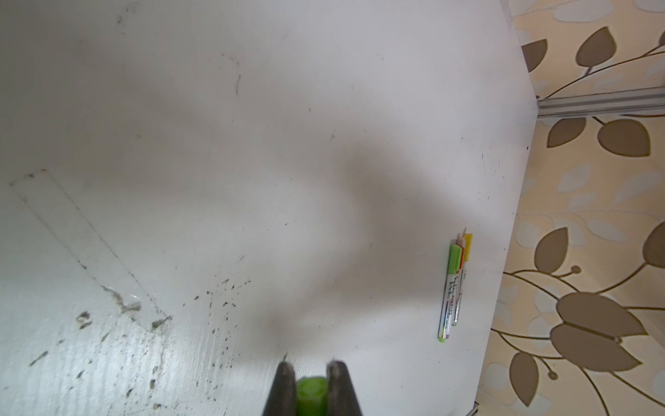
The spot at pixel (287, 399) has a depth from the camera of 7.2 cm.
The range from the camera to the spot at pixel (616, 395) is 57.6 cm.
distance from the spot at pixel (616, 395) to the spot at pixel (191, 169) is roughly 85.0 cm
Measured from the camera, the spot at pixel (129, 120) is 11.7 cm away.
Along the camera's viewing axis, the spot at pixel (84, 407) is 11.5 cm out.
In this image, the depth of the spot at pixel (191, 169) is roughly 13.9 cm.
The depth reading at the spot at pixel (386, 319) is 30.5 cm.
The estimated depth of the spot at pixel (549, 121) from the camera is 74.4 cm.
